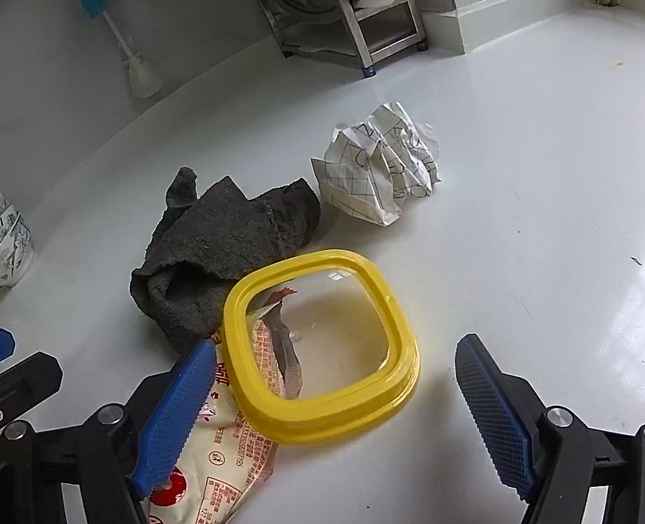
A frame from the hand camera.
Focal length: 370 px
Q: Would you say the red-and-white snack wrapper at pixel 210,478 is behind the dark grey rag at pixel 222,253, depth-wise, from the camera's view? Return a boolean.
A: False
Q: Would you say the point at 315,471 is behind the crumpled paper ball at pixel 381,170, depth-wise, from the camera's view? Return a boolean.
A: False
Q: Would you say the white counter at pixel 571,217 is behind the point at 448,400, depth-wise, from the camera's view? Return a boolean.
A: True
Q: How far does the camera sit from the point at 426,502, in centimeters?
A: 9.8
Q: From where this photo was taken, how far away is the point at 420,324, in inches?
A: 5.6
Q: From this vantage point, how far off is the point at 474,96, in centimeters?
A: 22.9
